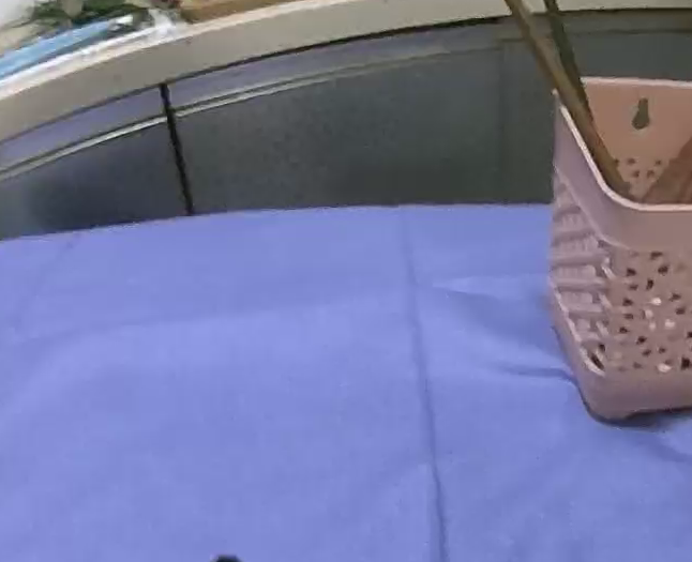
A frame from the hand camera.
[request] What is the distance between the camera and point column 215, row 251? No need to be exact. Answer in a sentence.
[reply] Point column 215, row 251 sits about 44 cm away.
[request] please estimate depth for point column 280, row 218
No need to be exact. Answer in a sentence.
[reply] That's 47 cm.
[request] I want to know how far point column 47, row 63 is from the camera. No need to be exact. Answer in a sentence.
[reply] The camera is 63 cm from point column 47, row 63.
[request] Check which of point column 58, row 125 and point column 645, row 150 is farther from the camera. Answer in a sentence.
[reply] Point column 58, row 125, it's more distant.
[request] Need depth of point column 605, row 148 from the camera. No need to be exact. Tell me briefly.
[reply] Looks like 26 cm.
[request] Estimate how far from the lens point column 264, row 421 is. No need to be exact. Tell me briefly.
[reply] Depth: 29 cm.
